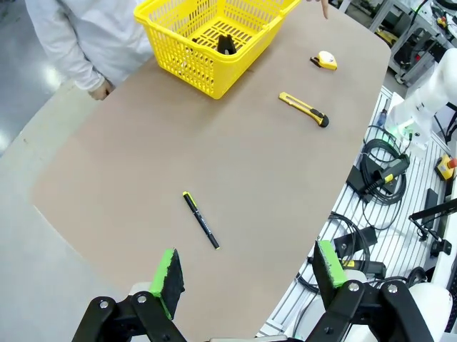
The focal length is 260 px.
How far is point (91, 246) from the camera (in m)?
0.47
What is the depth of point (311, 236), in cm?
54.4
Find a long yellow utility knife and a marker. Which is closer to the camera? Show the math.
Long yellow utility knife: pixel (319, 117), depth ≈ 62.6 cm
Marker: pixel (188, 197), depth ≈ 51.9 cm
Comparison: 51.9 < 62.6
Closer: marker
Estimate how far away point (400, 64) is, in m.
1.99
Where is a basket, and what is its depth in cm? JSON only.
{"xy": [184, 28], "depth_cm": 59.5}
